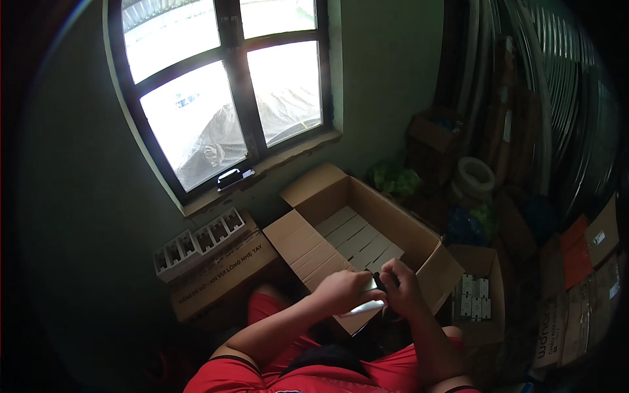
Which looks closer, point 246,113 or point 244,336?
point 244,336

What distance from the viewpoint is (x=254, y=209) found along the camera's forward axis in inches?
32.21

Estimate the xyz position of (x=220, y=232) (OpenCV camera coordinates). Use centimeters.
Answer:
(-40.8, 12.0, 70.6)

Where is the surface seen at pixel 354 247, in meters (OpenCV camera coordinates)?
(0.122, 0.196, 0.841)

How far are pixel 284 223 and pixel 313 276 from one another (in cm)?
23.3

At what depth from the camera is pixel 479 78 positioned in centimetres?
134.9

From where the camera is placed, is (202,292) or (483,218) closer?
(202,292)

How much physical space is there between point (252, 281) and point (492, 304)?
1082 millimetres

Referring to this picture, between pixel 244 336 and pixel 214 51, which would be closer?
pixel 244 336

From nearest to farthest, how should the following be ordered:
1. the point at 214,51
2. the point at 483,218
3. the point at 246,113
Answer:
the point at 214,51 < the point at 246,113 < the point at 483,218

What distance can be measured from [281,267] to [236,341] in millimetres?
407

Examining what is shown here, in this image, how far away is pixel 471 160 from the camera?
135.2 cm

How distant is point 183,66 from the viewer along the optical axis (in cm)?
41.4

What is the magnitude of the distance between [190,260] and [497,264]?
1337 mm

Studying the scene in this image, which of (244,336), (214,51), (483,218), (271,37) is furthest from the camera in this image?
(483,218)

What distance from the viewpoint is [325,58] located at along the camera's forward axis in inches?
28.36

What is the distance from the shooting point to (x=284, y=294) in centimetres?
63.6

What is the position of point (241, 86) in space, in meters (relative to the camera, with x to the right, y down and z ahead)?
(-0.297, -0.411, 0.587)

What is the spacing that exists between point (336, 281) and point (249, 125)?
65.8cm

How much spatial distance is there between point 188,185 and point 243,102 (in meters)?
0.40

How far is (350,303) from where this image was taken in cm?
34.6

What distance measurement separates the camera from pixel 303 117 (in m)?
2.83

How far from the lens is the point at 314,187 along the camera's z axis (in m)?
0.85
